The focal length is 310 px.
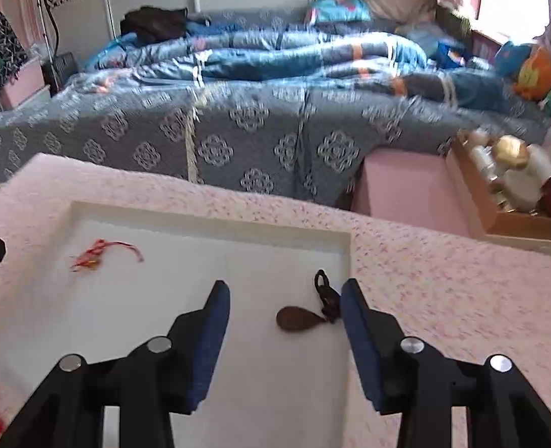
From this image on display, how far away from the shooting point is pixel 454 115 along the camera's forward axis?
1.923ft

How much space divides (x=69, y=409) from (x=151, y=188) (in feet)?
1.209

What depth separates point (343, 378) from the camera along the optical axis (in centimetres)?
22.2

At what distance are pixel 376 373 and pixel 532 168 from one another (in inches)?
21.06

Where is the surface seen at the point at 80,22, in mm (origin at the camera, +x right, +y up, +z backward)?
(-2016, 1997, -2189)

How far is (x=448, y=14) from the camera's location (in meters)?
1.360

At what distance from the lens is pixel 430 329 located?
0.248 meters

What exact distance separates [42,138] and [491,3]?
2.432m

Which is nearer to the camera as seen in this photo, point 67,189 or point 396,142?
point 67,189

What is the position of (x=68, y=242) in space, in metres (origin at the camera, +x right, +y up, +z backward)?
(-0.254, -0.026, -0.320)

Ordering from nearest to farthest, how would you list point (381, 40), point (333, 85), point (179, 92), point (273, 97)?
point (273, 97), point (179, 92), point (333, 85), point (381, 40)

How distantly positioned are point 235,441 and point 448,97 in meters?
0.864

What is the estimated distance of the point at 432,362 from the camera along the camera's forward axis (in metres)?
0.069

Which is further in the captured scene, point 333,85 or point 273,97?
point 333,85

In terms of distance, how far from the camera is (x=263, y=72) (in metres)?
1.106

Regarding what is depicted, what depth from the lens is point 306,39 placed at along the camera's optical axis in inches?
47.73

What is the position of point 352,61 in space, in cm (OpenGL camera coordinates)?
(29.5, 62.6, -105.8)

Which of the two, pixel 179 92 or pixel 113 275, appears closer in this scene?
pixel 113 275

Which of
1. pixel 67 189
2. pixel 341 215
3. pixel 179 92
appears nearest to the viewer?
pixel 341 215

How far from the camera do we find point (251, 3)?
78.70 inches

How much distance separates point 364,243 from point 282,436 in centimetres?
20.7

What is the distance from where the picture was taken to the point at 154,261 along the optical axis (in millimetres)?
305

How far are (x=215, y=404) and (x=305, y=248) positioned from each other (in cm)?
17.2
